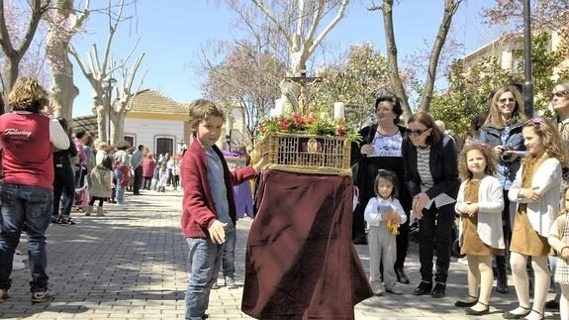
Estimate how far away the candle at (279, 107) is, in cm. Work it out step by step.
Edge pixels: (279, 98), (279, 116)
True span ≈ 12.5 cm
Span in pixels = 116 - 98 = 18 px
Focal length ≈ 630 px
Distance = focal length × true span / span in pixels = 630 × 12.5 / 18 = 437.5 cm
